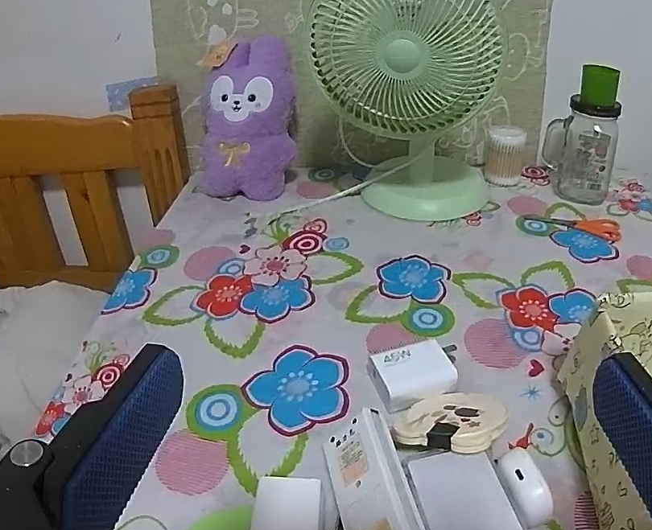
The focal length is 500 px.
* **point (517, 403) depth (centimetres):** 35.5
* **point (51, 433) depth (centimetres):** 34.4
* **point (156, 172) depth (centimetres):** 72.9
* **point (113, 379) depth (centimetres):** 39.9
